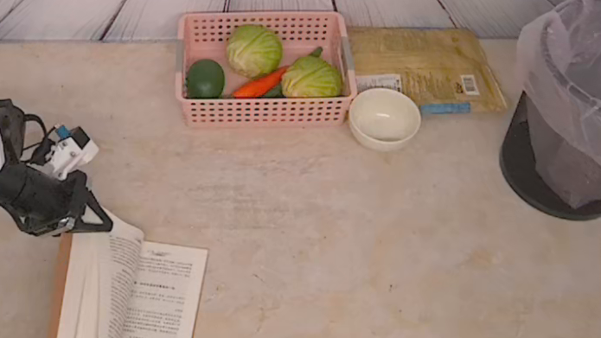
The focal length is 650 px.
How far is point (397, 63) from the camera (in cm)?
116.4
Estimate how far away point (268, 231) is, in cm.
98.4
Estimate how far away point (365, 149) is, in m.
1.055
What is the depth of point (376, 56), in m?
1.177
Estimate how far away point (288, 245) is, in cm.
97.0
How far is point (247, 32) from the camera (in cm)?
115.0
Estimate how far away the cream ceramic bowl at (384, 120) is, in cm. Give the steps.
Opposite edges: (348, 120), (421, 120)
Actual size: about 11.5 cm
Size in pixels = 421 - 348 = 73 px
Distance = focal length * actual size / size in pixels = 650 * 11.5 / 73 = 102.4 cm
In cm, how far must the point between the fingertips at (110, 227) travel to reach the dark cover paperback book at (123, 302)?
10.9
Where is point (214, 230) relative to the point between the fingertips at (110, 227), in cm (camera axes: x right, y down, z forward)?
14.2, 2.2, 8.5
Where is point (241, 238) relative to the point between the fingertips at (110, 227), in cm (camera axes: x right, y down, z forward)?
18.2, 3.1, 7.5
